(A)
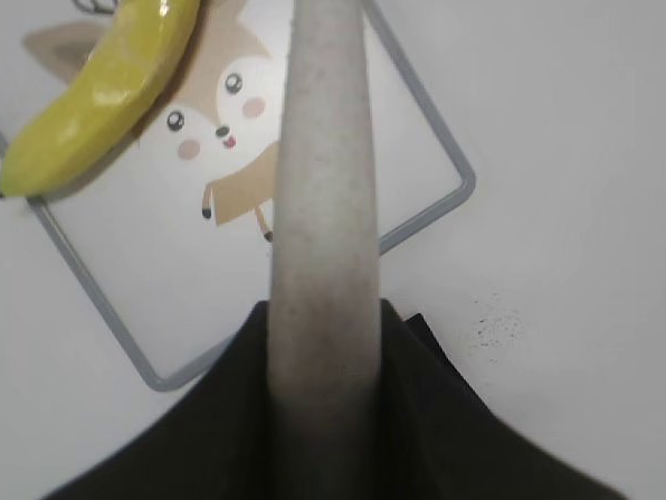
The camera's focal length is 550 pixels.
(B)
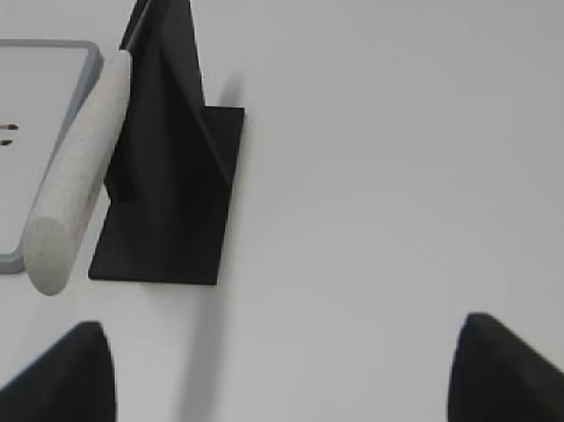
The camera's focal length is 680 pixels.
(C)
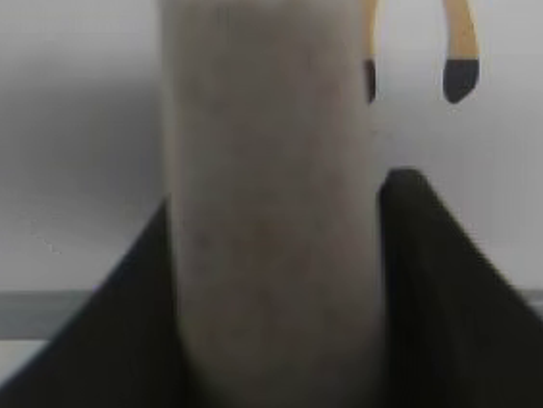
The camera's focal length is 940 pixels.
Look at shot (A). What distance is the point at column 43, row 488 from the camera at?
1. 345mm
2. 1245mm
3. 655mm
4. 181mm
1
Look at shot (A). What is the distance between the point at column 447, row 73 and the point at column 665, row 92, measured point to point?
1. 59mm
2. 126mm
2
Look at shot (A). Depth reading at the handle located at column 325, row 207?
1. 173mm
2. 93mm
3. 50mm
2
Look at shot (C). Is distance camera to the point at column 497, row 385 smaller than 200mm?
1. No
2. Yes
2
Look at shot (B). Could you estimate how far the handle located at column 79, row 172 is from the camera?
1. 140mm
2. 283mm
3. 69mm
2
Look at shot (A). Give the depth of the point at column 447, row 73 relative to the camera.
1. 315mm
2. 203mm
1
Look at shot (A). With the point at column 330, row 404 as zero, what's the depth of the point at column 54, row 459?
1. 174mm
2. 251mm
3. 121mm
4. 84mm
2
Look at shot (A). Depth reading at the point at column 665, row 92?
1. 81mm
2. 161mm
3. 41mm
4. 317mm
4
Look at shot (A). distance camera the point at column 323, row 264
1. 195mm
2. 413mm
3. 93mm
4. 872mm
3
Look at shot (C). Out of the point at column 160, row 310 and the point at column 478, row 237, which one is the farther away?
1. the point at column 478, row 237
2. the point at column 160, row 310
1
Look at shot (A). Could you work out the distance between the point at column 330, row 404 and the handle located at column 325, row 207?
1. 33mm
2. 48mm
1
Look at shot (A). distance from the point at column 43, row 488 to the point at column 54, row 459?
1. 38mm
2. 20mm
2
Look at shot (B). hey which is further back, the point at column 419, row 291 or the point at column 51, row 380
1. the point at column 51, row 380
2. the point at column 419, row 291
2
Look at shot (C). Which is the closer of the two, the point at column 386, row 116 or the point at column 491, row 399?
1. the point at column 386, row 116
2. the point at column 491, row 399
2
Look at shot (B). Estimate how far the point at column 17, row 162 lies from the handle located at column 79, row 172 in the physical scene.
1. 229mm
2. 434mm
1
